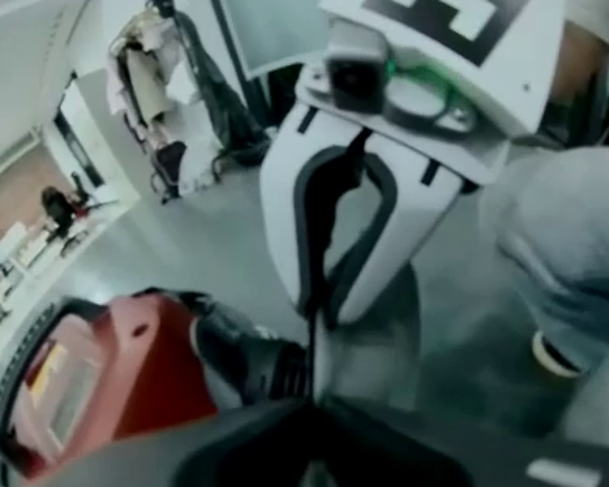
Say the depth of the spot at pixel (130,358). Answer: The spot at pixel (130,358) sits about 10.6 centimeters away.
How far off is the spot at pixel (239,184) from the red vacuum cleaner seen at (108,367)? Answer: They're about 157.0 centimeters apart.
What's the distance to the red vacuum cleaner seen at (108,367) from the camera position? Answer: 10.5 centimeters, roughly.
